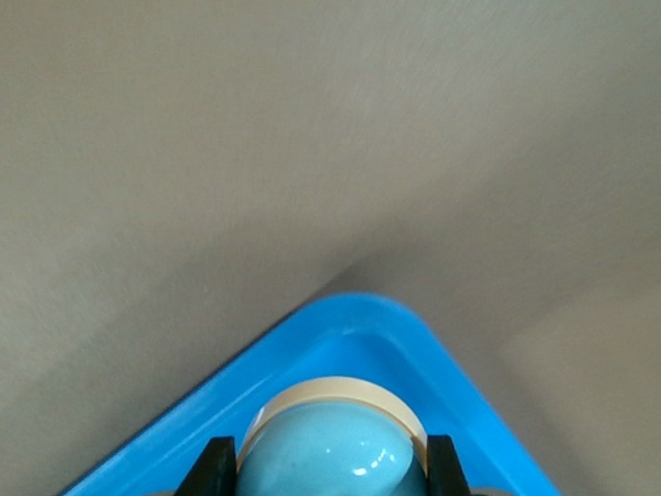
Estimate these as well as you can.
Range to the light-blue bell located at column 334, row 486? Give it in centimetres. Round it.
around 13 centimetres
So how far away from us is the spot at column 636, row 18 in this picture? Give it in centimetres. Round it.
around 21 centimetres
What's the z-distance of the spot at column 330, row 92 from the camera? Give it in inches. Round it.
around 8 inches
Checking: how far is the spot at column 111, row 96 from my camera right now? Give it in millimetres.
around 211 millimetres
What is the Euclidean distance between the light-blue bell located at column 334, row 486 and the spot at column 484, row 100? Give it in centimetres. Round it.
around 16 centimetres
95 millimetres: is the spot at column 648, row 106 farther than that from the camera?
yes
